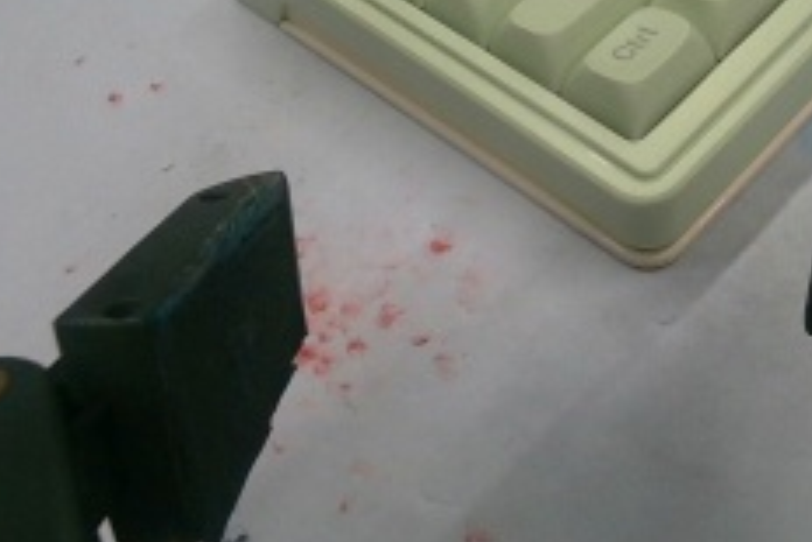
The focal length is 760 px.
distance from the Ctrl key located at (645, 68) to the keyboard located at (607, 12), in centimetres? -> 1.7 centimetres
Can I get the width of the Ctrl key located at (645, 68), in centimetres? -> 2.2 centimetres
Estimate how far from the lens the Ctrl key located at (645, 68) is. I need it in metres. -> 0.128 metres
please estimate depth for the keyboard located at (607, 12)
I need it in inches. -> 5.4 inches
